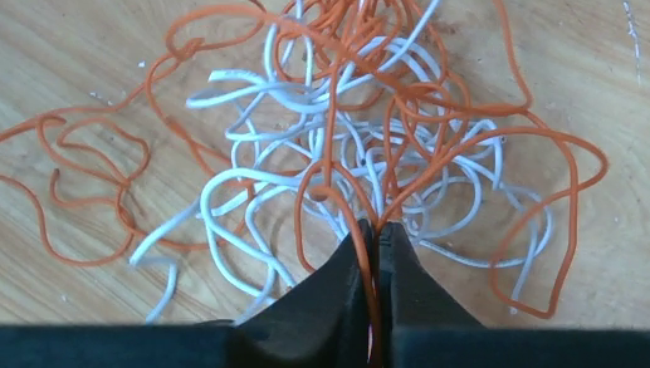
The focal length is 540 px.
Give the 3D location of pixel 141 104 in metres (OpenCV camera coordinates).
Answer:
(-0.076, -0.033, 0.238)

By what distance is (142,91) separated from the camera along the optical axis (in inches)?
9.37

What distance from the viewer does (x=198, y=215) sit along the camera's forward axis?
224mm

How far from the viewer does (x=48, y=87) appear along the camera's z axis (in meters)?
0.26

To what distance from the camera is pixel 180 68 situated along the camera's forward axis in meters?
0.23

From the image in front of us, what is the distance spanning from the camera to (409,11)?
0.20m

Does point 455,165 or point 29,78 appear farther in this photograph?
point 29,78

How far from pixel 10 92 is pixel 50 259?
3.11 inches

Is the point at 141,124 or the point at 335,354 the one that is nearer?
the point at 335,354

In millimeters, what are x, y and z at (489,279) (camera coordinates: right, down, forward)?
(57, 33, 182)

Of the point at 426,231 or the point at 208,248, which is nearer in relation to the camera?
the point at 426,231

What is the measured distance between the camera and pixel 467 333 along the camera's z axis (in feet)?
0.11

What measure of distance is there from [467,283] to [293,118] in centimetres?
9.0

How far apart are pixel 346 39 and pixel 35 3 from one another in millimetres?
160

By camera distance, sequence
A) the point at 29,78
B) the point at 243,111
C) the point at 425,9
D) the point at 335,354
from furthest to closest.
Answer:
the point at 29,78
the point at 243,111
the point at 425,9
the point at 335,354

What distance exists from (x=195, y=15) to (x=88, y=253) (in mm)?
108

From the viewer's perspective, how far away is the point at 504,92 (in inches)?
7.29

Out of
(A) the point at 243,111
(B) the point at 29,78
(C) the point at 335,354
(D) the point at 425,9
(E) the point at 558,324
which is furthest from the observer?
(B) the point at 29,78

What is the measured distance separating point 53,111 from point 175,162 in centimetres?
6.7

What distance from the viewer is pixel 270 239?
0.697 feet

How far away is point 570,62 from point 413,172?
0.222 ft

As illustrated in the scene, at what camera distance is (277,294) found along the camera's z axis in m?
0.21

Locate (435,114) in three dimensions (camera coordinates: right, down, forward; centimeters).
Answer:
(4.0, -2.5, 19.0)
